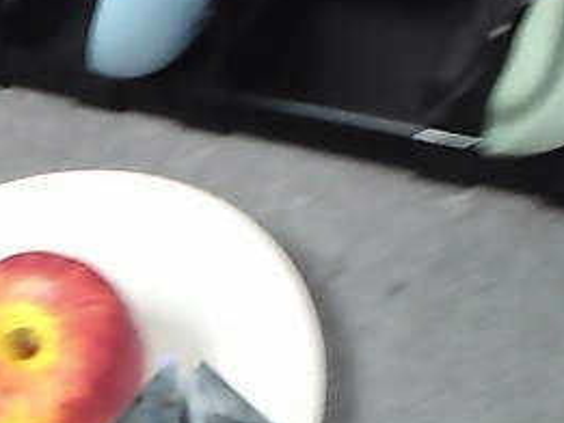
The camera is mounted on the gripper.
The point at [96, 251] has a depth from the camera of 0.380 meters.
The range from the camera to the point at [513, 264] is 0.373 meters.
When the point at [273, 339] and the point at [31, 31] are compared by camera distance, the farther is the point at [31, 31].
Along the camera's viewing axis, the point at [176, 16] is 0.359 meters out.
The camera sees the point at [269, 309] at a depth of 0.349 meters.
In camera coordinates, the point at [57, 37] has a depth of 0.480 meters.
